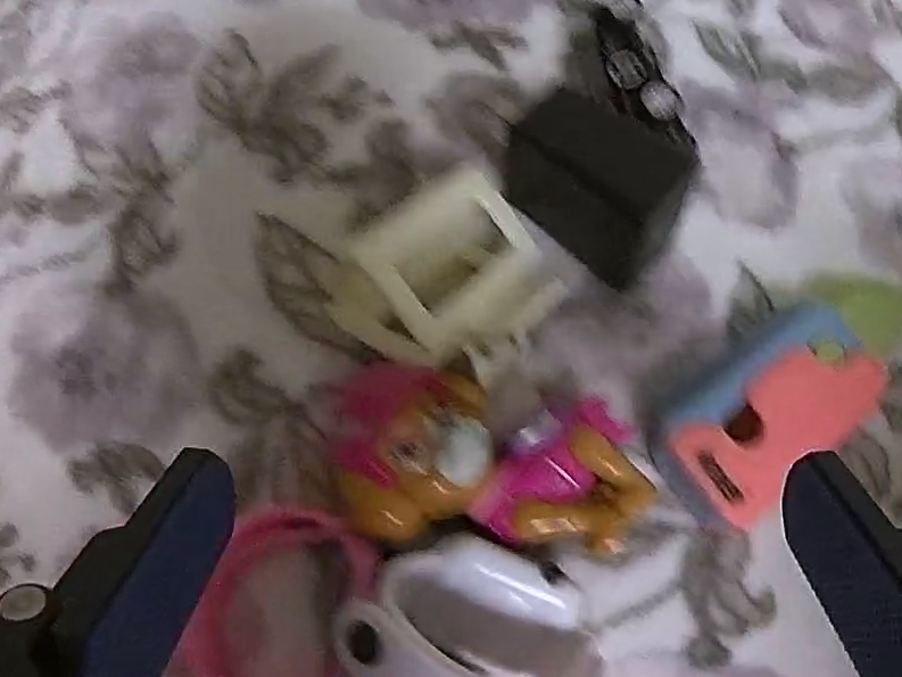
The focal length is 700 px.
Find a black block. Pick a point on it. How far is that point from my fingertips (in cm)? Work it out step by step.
Where the fingertips would meet: pixel (503, 445), depth ≈ 13.1 cm
Black block: pixel (593, 176), depth ≈ 18.2 cm
Forward = object depth − fingertip depth = 18.2 − 13.1 = 5.1 cm
Right of the fingertips ≈ 2.3 cm
Down from the fingertips ≈ -5.8 cm
Distance = √(forward² + right² + down²) = √(5.1² + 2.3² + (-5.8)²) = 8.1 cm
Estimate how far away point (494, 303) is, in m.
0.18
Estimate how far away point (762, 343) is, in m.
0.19
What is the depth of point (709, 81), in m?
0.25
